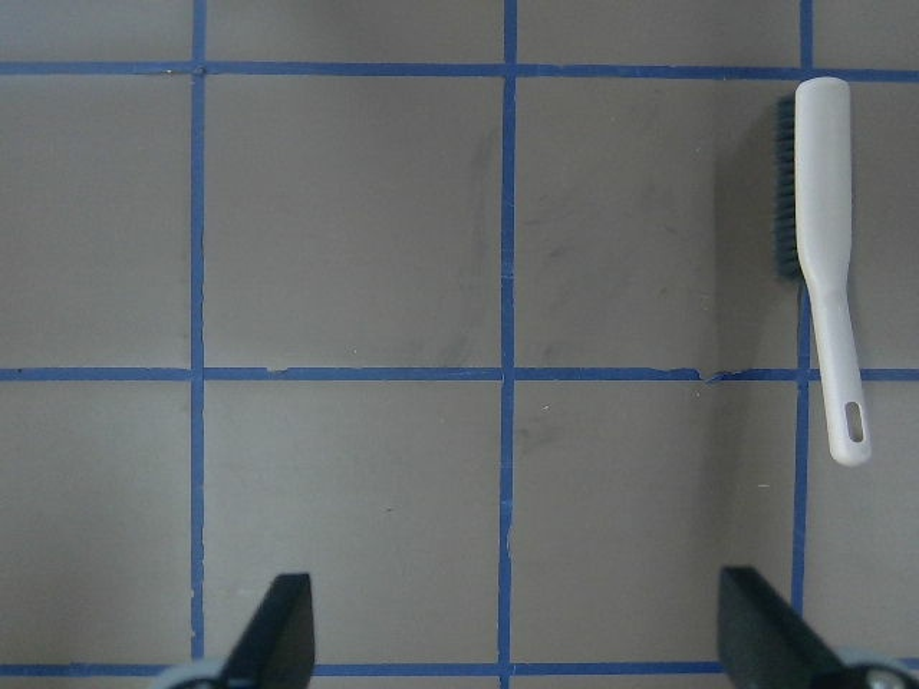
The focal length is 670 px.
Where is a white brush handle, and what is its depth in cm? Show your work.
Position in the image: (822, 99)
Edge pixels: (817, 79), (840, 462)
Size in the image = sqrt((840 - 817)**2 + (462 - 79)**2) = 384 px
Real size ~ 26.7 cm
Depth = focal length * real size / size in the image = 670 * 26.7 / 384 = 46.6 cm
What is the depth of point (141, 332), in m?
0.516
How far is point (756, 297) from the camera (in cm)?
52.4
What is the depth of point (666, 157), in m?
0.519
